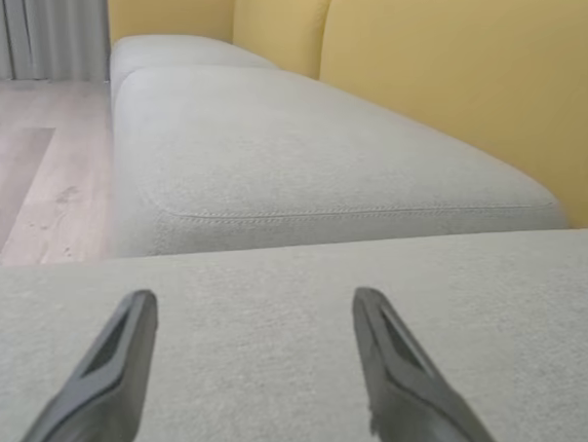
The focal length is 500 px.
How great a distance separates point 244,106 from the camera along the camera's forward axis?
0.855m

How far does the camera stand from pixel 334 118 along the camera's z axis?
2.674 ft

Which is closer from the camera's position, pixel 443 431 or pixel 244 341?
pixel 443 431

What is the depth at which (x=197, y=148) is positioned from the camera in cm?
64.4

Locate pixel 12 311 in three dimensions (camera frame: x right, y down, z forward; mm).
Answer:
(-146, 47, 245)

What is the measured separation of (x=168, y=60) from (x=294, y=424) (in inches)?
60.23

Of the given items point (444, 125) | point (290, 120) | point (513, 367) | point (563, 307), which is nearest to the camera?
point (513, 367)

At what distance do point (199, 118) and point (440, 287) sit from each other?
0.557 metres

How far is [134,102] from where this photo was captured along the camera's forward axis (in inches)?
39.38

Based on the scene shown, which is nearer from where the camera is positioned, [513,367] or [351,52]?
[513,367]

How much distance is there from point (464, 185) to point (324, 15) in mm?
1113

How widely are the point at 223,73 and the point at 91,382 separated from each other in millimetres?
1266

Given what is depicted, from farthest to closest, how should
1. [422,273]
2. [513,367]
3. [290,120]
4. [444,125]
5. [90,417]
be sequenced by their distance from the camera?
[444,125] > [290,120] > [422,273] > [513,367] > [90,417]

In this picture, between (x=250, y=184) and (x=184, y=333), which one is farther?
(x=250, y=184)

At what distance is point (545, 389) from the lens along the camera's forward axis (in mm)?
219

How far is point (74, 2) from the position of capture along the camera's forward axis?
3114mm

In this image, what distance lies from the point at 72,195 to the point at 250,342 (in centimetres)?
131.8

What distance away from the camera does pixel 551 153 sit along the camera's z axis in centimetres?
74.9

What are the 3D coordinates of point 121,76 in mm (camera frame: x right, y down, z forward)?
(-523, -437, 1520)

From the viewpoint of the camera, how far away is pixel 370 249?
0.365m

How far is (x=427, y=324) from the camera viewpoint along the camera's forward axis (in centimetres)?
26.1

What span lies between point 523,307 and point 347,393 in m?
0.135

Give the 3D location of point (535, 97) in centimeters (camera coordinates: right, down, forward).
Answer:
(35.5, -18.1, 78.6)
